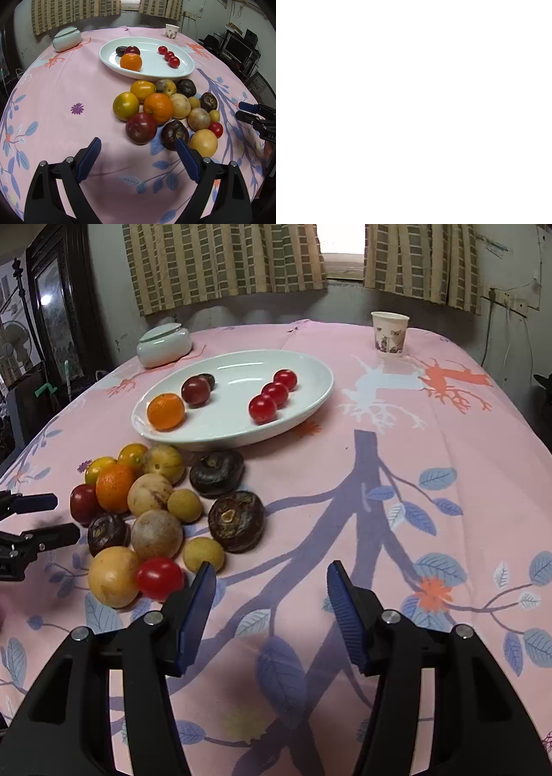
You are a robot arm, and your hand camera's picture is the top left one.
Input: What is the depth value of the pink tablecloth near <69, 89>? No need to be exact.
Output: Maybe 18 cm.
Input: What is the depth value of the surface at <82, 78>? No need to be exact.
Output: Maybe 21 cm.
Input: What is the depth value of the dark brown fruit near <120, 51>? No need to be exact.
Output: Maybe 25 cm.
